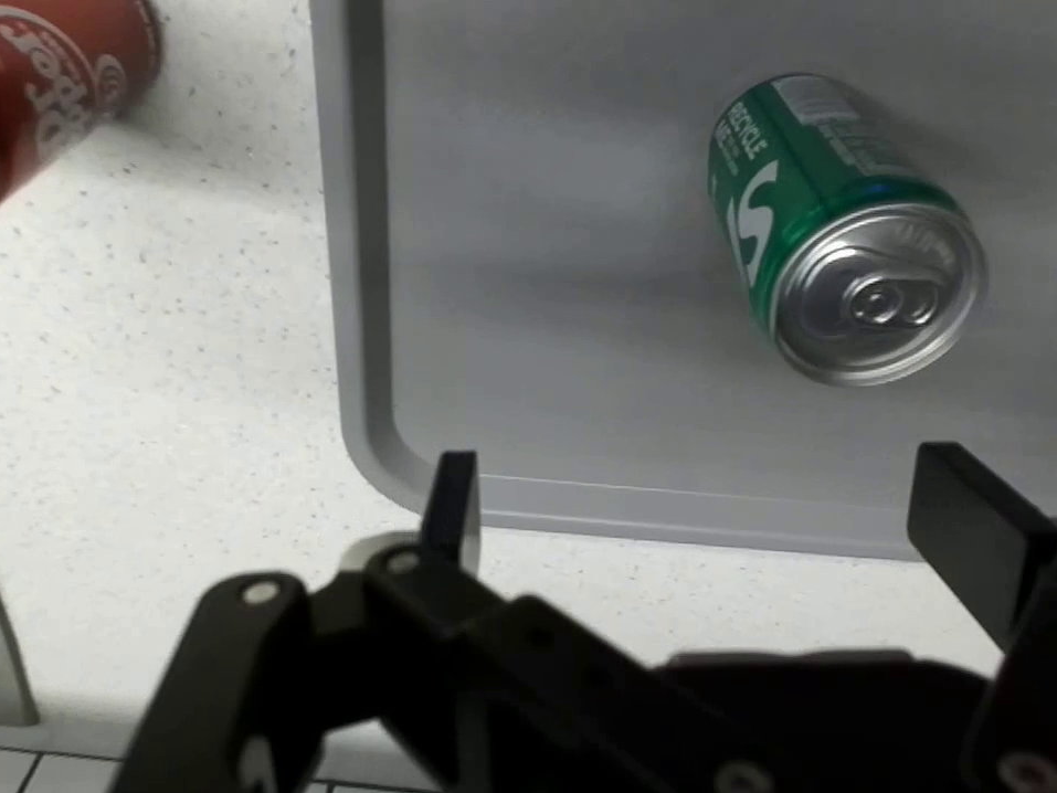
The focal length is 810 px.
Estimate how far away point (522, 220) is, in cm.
30.8
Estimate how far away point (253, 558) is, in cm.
43.7
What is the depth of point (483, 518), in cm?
39.3
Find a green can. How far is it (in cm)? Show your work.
Position in the image: (858, 252)
Endpoints: (752, 311), (908, 161)
Size in the image = sqrt((908 - 752)**2 + (311 - 161)**2) = 216 px
True size ~ 5.3 cm
Distance from the camera = focal length * true size / size in the image = 810 * 5.3 / 216 = 19.9 cm
